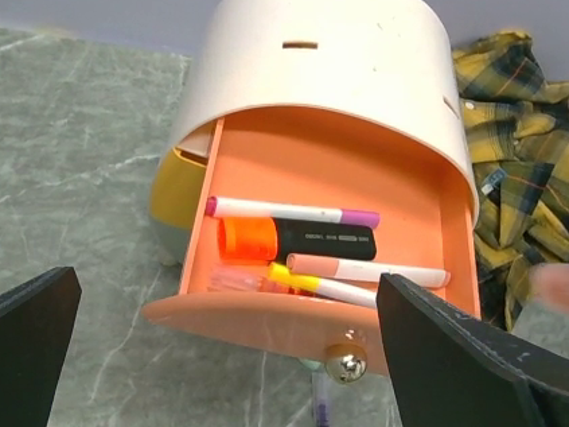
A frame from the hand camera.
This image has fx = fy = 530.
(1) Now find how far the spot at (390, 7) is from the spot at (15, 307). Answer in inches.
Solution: Roughly 13.9 inches.
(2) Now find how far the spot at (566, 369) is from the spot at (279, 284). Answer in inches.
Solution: Roughly 9.2 inches.
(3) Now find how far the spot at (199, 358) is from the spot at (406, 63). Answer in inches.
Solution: Roughly 11.5 inches.
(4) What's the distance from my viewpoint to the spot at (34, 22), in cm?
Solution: Roughly 55.8 centimeters.
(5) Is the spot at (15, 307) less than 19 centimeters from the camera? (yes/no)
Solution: Yes.
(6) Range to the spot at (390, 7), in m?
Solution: Roughly 0.386 meters.
